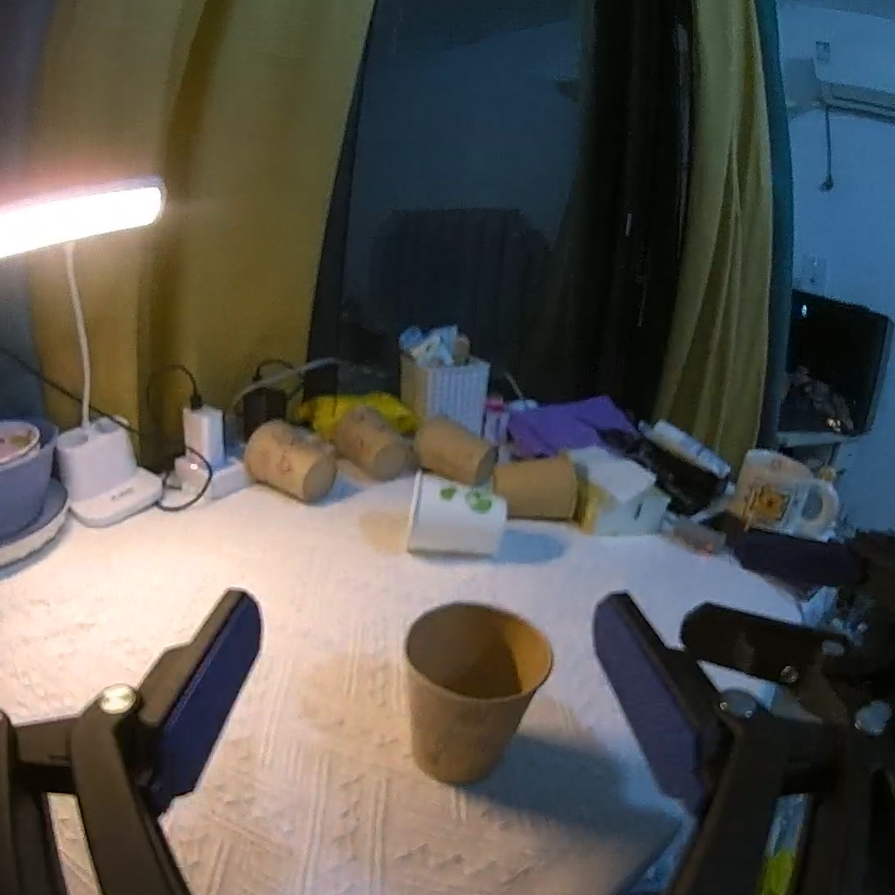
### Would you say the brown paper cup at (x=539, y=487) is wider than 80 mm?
No

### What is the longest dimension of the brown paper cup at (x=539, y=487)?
86 mm

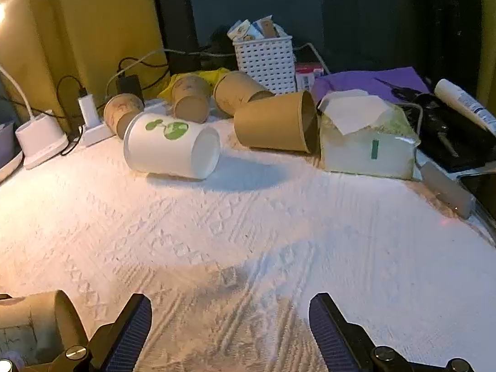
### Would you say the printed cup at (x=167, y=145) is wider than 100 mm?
No

